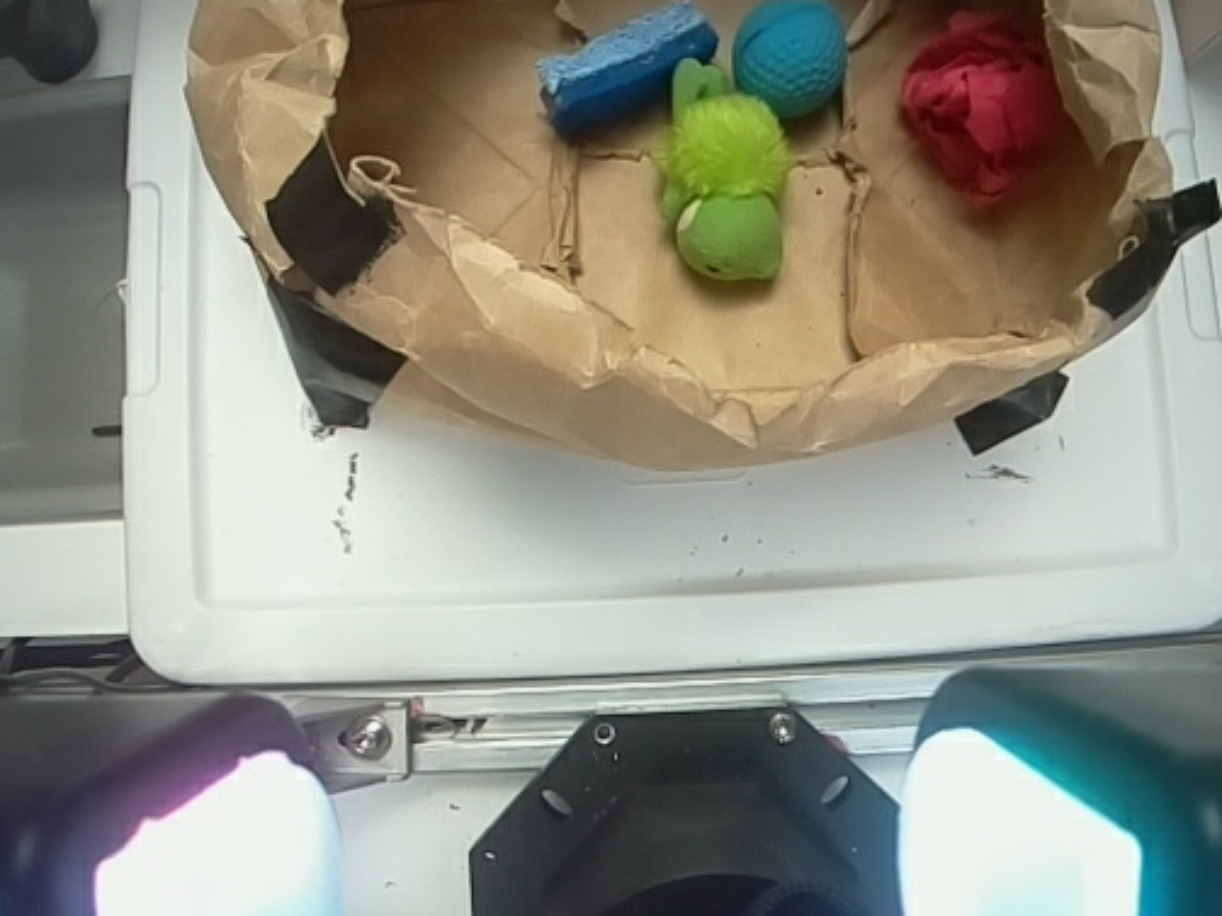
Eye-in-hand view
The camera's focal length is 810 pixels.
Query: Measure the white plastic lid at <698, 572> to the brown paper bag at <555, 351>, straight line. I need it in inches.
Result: ~5.5 in.
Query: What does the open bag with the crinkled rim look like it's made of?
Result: It looks like it's made of paper.
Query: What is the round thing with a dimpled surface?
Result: A ball
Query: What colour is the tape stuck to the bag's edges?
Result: The tape is black.
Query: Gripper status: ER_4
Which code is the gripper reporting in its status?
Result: The gripper is reporting ER_4.
